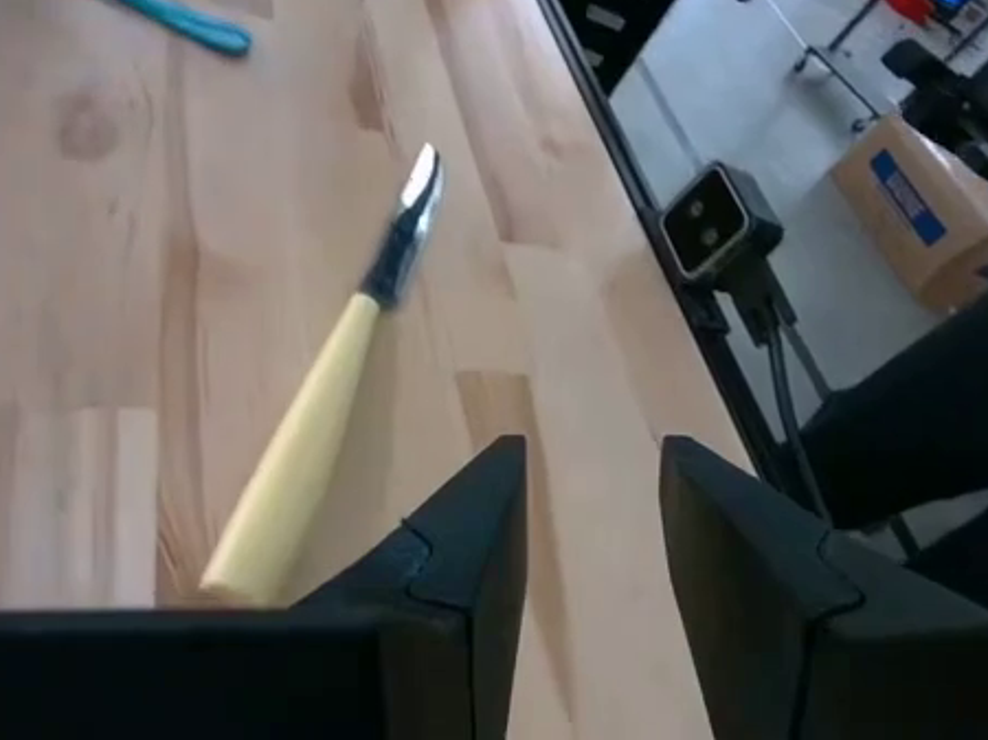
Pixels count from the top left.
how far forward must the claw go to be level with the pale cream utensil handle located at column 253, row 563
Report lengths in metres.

Around 0.046 metres.

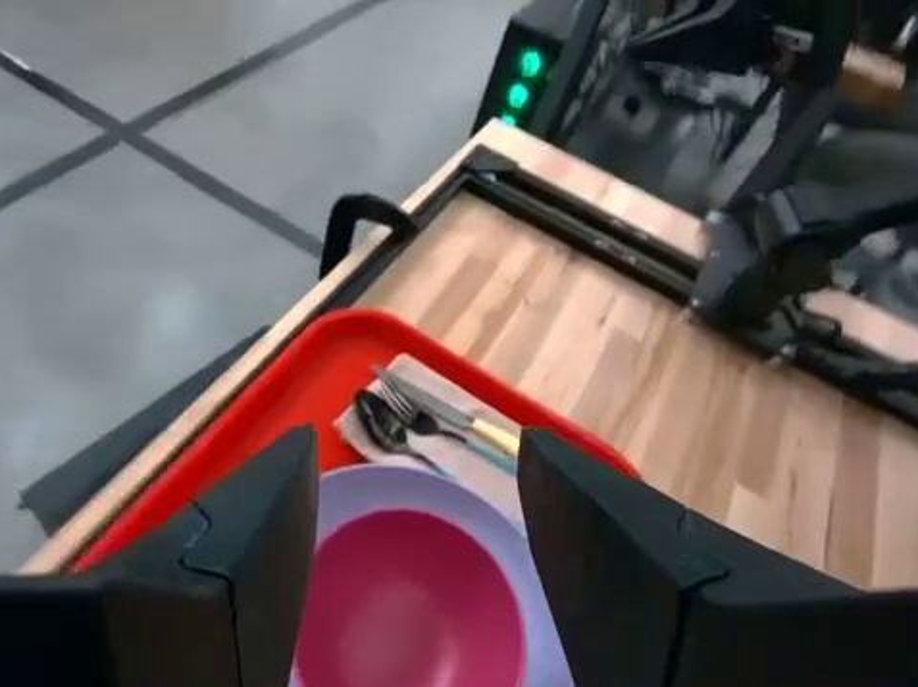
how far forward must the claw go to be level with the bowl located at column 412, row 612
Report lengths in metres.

Around 0.259 metres.

